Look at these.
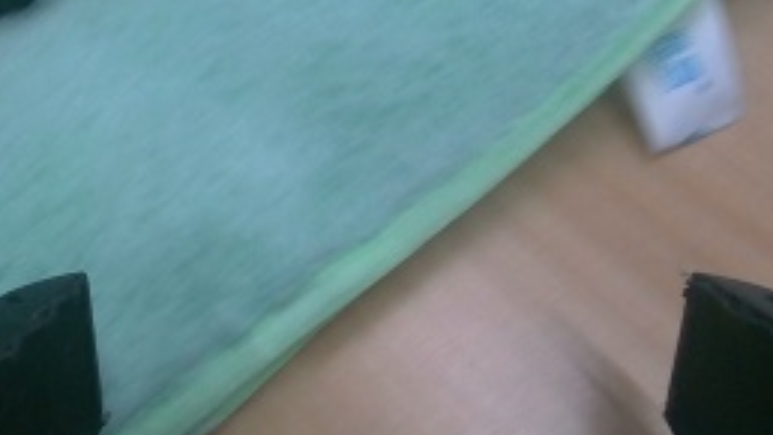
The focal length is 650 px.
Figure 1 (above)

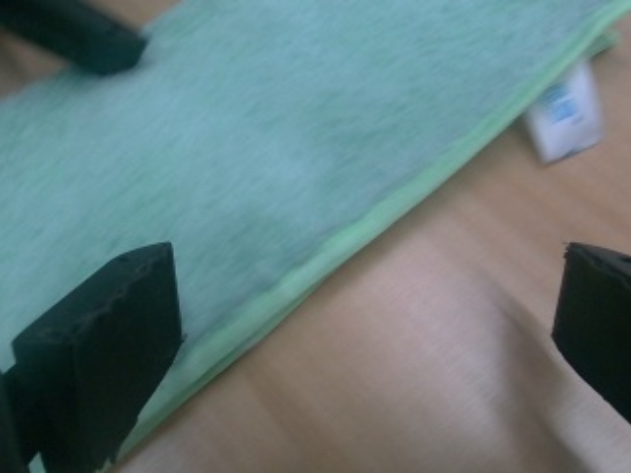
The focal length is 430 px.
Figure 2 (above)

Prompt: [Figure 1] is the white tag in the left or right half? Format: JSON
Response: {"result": "right"}

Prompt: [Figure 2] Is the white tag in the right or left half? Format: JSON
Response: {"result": "right"}

